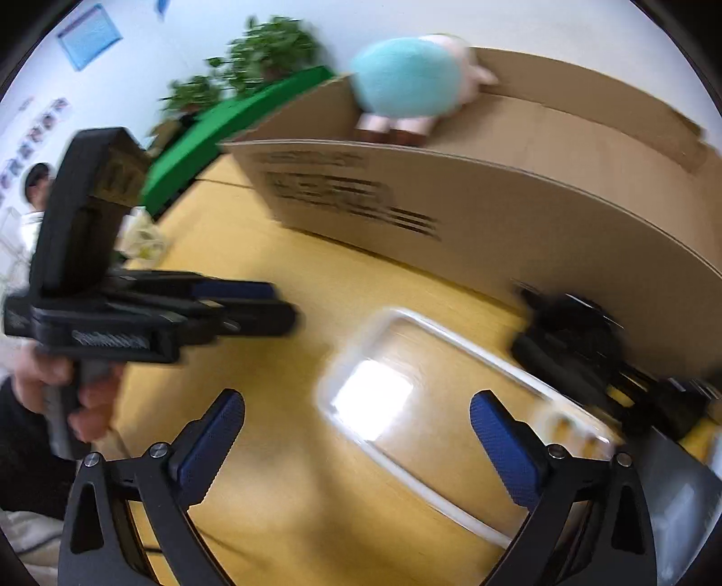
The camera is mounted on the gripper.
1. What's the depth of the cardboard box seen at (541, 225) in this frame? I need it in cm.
~9.4 cm
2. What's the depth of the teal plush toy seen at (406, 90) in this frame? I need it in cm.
~20.8 cm
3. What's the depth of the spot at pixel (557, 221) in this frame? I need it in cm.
~8.7 cm
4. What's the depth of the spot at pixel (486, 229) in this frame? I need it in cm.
~11.8 cm
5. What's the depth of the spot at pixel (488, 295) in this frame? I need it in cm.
~16.3 cm
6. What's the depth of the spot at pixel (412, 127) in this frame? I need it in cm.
~23.9 cm
